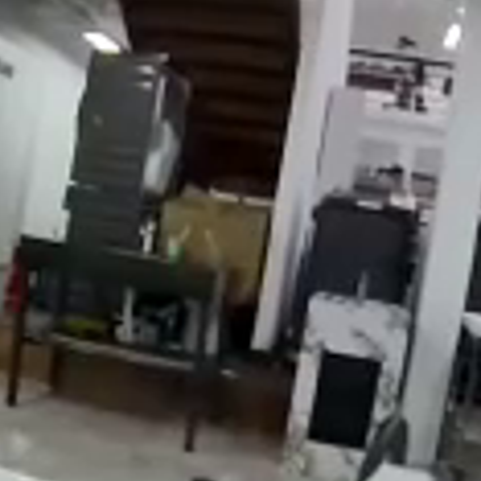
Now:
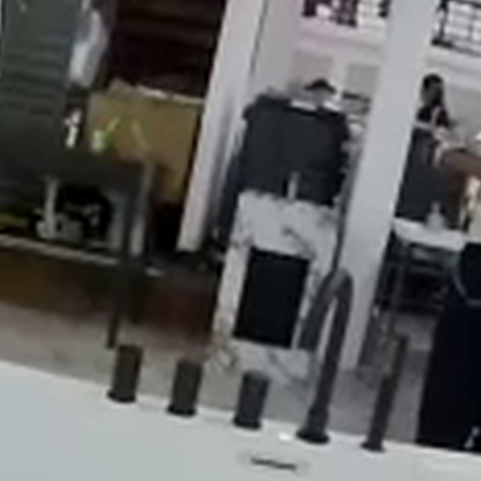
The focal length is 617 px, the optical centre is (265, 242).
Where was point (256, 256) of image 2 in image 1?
[328, 360]
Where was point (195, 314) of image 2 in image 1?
[270, 414]
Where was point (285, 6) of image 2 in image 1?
[348, 102]
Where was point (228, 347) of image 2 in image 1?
[302, 449]
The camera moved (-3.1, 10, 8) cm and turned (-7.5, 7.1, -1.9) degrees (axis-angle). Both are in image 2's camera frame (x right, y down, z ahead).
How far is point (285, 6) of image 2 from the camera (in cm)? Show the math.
Match in image 1: (348, 102)
Lens distortion: too large to triangulate
Depth ≈ 431.4 cm
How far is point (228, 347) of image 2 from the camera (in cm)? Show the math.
Match in image 1: (302, 449)
Lens distortion: too large to triangulate
Depth ≈ 265.6 cm
